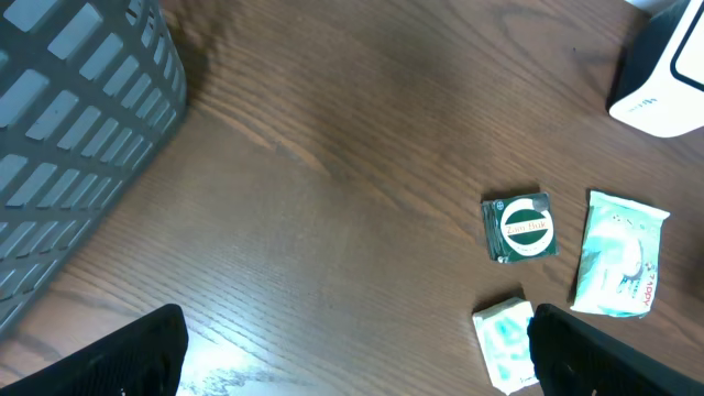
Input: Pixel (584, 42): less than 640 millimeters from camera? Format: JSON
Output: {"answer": true}
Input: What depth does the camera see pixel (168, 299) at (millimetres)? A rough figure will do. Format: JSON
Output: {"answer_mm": 317}
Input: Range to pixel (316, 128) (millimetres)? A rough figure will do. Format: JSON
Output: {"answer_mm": 354}
